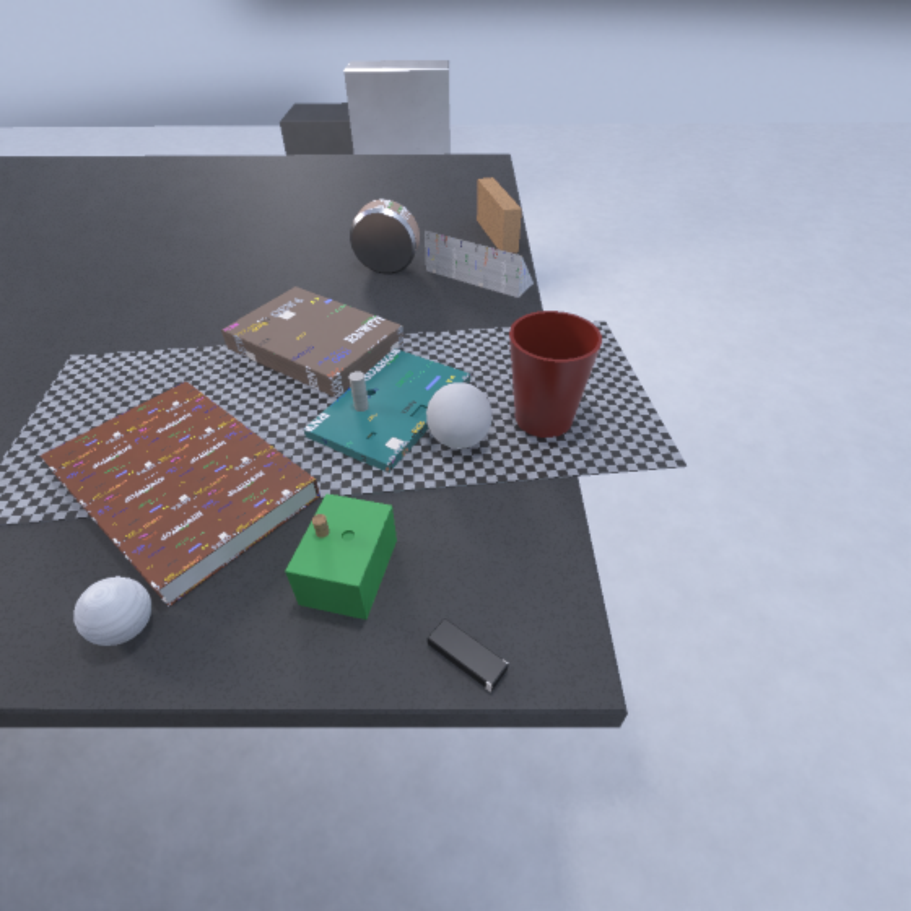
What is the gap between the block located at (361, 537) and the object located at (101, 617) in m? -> 0.09
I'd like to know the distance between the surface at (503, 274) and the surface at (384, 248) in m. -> 0.16
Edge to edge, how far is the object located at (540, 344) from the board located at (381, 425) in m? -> 0.06
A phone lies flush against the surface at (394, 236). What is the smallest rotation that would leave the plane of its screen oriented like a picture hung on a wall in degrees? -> 0
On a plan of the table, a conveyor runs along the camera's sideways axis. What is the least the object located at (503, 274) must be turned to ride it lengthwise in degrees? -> 32
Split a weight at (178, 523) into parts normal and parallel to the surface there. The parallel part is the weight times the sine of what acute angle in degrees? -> 0
